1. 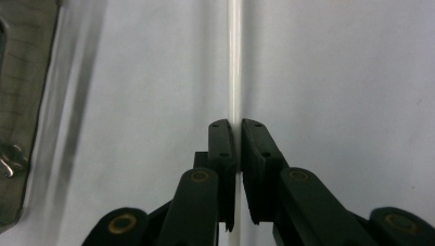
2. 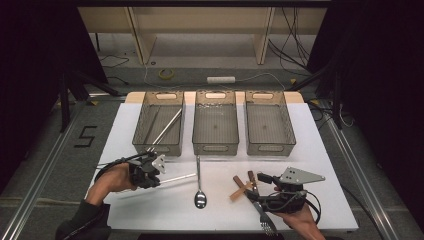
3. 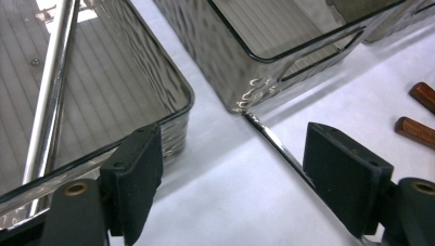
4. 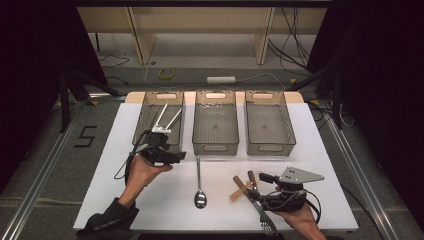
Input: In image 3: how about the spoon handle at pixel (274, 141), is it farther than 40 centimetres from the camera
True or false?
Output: False
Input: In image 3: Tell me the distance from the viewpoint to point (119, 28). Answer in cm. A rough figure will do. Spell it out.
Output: Twenty centimetres
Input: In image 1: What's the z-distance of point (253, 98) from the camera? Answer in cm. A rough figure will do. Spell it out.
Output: Thirteen centimetres
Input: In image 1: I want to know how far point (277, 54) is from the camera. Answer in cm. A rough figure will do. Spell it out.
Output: Thirteen centimetres
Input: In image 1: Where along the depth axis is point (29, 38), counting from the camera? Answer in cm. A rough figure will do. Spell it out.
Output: Twelve centimetres
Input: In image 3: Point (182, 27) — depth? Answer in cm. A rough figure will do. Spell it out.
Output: Twenty-one centimetres
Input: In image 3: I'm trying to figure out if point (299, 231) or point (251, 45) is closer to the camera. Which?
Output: Point (299, 231)
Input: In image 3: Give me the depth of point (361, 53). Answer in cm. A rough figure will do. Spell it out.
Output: Twenty-six centimetres
